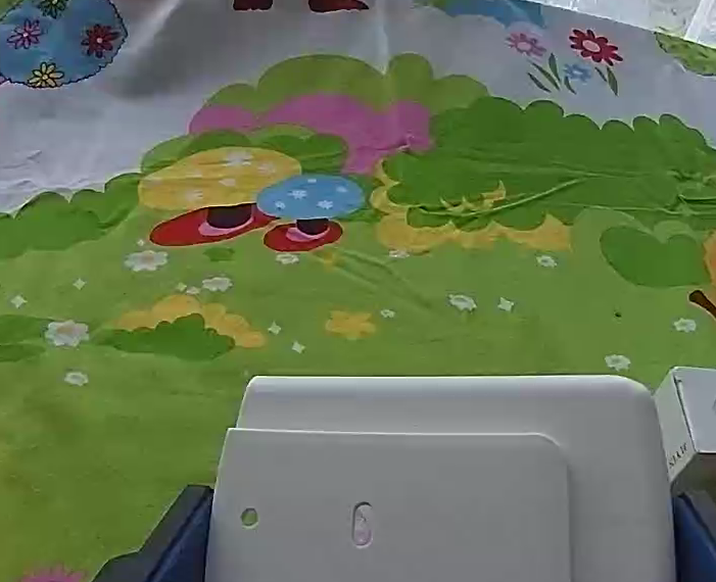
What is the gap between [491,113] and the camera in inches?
15.20

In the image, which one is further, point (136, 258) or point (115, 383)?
point (136, 258)

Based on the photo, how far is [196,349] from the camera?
0.833 ft

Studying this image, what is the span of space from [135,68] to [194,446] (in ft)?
0.888

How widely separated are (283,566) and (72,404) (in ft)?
0.537

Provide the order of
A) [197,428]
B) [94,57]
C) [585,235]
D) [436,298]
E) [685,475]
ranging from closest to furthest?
1. [685,475]
2. [197,428]
3. [436,298]
4. [585,235]
5. [94,57]

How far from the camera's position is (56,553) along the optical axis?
18.6 cm

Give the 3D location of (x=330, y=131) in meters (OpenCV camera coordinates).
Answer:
(-0.018, -0.095, 0.366)

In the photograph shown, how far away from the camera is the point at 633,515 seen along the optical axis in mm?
93

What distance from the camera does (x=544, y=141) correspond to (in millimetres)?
378

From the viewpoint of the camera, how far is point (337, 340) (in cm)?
26.5

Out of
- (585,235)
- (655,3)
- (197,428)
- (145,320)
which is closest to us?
(197,428)

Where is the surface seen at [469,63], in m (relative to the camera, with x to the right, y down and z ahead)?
(0.072, -0.155, 0.404)

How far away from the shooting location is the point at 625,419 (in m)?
0.103

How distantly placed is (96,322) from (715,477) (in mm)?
259

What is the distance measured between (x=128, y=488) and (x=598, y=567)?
17.1cm

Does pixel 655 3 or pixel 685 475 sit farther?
pixel 655 3

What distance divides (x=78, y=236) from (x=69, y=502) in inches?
5.69

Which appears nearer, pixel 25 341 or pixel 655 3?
pixel 25 341

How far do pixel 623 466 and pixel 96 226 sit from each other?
27.8cm

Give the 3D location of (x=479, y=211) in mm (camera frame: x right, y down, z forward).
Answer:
(65, -43, 333)

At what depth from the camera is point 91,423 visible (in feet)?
0.734

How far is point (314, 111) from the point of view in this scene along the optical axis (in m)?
0.375
